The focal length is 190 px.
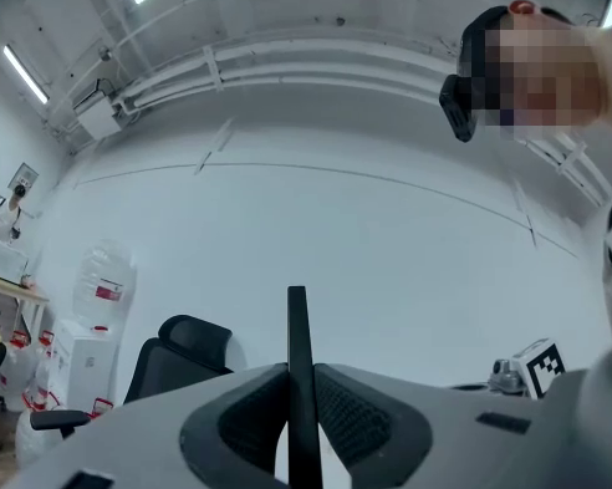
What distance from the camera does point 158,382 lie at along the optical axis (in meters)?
0.551

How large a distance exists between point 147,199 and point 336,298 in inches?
60.86

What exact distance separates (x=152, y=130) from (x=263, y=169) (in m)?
2.010

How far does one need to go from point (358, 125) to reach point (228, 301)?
1554 millimetres

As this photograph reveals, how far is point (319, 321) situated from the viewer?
2.456 ft

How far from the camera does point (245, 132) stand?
142.4 centimetres

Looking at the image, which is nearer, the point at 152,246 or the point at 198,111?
the point at 152,246

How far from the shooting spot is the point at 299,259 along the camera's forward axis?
883 millimetres

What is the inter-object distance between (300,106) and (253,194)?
112.3cm

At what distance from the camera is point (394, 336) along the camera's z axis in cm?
69.2

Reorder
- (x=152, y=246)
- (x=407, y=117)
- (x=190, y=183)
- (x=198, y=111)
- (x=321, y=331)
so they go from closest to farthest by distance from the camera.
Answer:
1. (x=321, y=331)
2. (x=152, y=246)
3. (x=190, y=183)
4. (x=407, y=117)
5. (x=198, y=111)

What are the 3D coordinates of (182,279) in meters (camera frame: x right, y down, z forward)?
(-0.660, 0.173, 0.876)

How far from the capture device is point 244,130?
1.446 meters

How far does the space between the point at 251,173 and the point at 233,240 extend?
1.618 ft

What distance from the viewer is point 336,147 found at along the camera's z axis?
124.2 cm

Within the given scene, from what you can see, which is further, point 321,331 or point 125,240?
point 125,240

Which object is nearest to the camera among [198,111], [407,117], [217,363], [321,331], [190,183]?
[217,363]

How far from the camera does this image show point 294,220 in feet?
3.218

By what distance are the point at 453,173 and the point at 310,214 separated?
3.462 ft

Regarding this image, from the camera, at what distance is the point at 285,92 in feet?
5.723

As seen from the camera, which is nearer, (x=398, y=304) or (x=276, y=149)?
(x=398, y=304)

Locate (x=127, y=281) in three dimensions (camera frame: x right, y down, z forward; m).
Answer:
(-1.079, 0.196, 0.854)

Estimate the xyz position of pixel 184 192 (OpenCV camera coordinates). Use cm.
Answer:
(-83.9, -38.4, 116.7)
